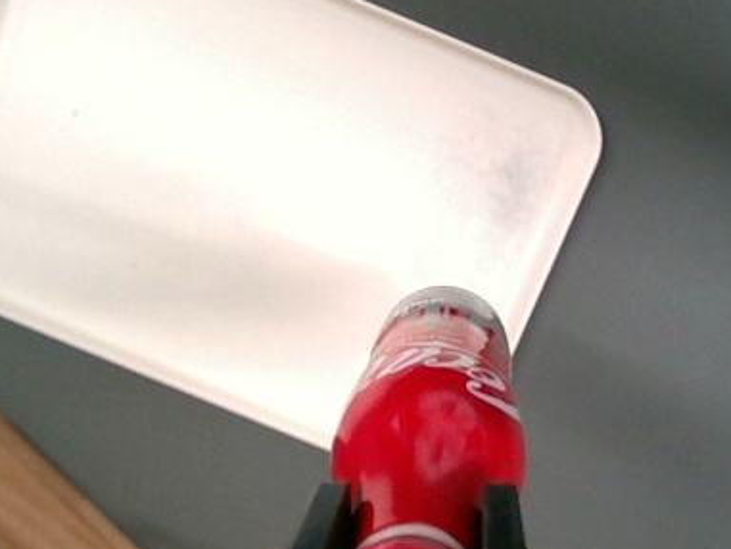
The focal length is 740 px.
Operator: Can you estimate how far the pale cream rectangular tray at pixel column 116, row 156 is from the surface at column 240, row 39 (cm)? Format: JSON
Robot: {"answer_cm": 10.7}
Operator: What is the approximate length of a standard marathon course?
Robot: About 42.2 kilometres
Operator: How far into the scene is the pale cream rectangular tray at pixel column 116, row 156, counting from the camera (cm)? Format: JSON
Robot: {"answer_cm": 47.9}
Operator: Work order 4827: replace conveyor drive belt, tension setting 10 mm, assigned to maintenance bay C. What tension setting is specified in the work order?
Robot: 10 mm
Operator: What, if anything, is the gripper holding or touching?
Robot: The gripper is holding a red bottle or can with white lettering.
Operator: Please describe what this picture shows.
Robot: A gripper holds a red beverage container with white script over the corner of a pale rectangular tray, which rests on a dark grey surface with a wooden edge visible at the lower left.
